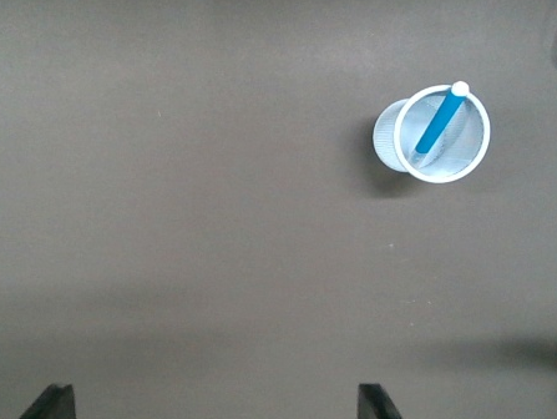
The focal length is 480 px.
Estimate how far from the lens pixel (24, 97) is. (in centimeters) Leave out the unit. 53.8
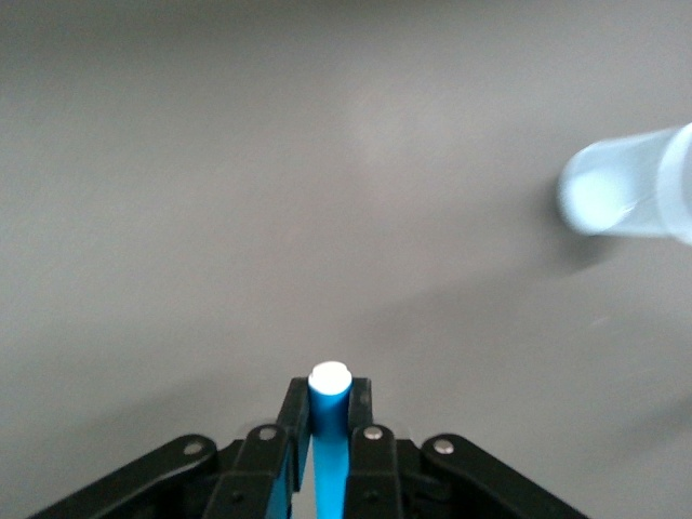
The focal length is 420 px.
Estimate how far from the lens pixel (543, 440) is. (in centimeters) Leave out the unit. 40.4
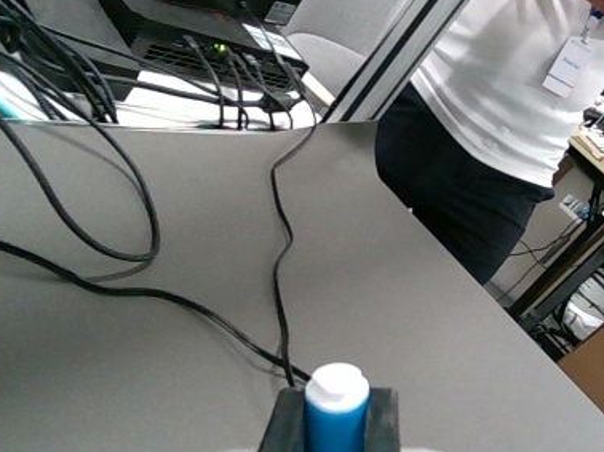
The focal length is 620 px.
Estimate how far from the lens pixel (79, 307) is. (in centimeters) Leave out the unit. 36.4
